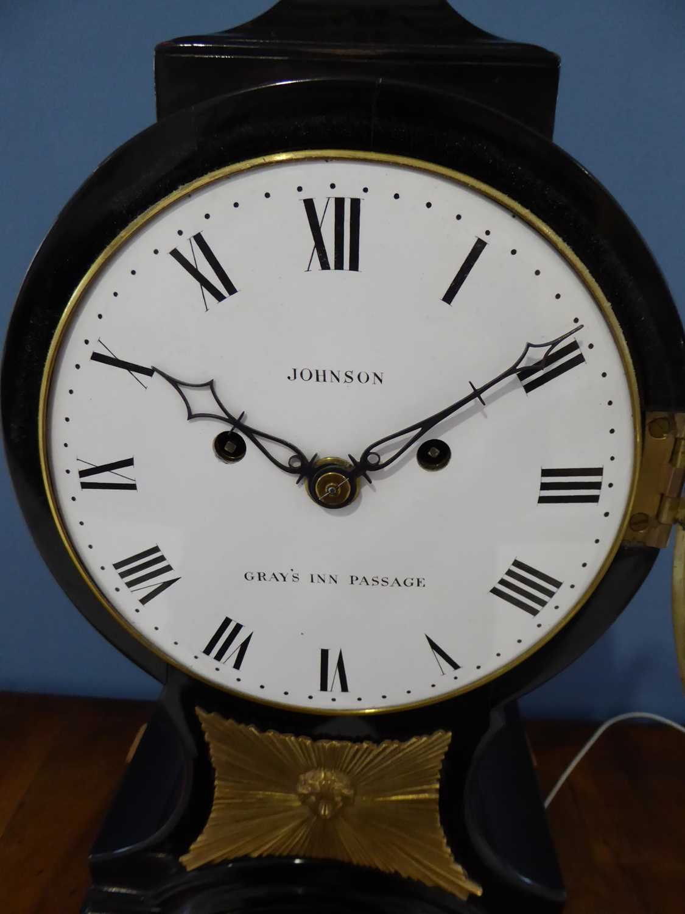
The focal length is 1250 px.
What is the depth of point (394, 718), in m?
0.464
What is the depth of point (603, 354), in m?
0.414
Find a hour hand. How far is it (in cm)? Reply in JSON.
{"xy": [217, 410], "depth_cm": 42.7}
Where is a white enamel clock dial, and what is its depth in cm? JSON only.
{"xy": [336, 382], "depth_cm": 42.4}
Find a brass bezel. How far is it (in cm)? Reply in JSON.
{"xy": [367, 158], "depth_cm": 40.0}
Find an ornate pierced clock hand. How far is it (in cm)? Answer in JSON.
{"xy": [438, 417], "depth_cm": 42.3}
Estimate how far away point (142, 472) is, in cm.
43.7
